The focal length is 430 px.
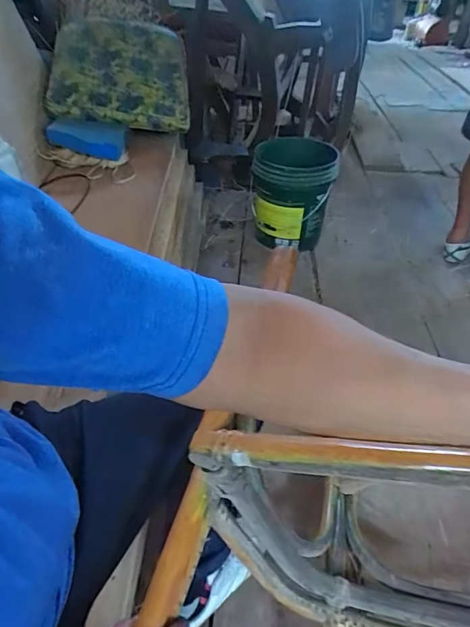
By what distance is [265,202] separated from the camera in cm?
150.1

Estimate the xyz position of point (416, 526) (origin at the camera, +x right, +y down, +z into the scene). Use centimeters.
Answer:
(35.5, 41.7, 85.1)

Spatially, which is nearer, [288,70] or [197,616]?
[197,616]

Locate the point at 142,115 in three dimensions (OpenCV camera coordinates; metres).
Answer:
(-0.300, -0.640, 1.402)

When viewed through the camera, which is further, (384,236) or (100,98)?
(384,236)

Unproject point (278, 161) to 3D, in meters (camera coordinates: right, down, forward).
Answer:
(0.144, -0.505, 1.440)

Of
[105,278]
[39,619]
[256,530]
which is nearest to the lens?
[105,278]

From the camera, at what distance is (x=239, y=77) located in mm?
2097

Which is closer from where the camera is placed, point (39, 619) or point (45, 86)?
point (39, 619)

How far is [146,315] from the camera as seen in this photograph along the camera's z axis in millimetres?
232

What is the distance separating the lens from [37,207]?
0.221 meters

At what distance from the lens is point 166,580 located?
1.393ft

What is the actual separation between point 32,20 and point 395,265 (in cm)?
160.9

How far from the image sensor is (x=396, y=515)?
875 mm

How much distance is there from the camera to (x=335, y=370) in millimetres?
276

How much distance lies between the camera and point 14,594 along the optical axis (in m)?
0.317

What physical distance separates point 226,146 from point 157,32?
453mm

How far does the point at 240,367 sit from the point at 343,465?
17.9 centimetres

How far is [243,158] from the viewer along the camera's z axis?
5.401 feet

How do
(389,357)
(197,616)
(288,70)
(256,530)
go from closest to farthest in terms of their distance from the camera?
(389,357) < (256,530) < (197,616) < (288,70)

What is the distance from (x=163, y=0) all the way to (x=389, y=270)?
179.1 cm

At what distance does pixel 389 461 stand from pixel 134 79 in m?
1.451

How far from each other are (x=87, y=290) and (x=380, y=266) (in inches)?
59.02
